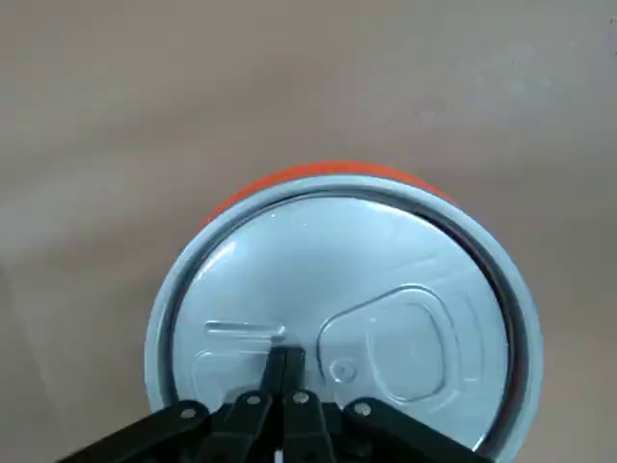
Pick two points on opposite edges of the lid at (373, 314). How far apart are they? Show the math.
Actual size ≈ 13.5 cm
Endpoints: (184, 287), (505, 333)
Apparent size = √((505 − 184)² + (333 − 287)²) = 324 px
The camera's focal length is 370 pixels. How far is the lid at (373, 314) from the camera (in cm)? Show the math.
Depth = focal length × actual size / apparent size = 370 × 13.5 / 324 = 15.4 cm
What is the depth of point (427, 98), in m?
0.34
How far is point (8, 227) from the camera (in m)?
0.36
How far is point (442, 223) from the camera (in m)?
0.15
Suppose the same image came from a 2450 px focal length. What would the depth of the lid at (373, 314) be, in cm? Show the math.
Depth = focal length × actual size / apparent size = 2450 × 13.5 / 324 = 102.1 cm
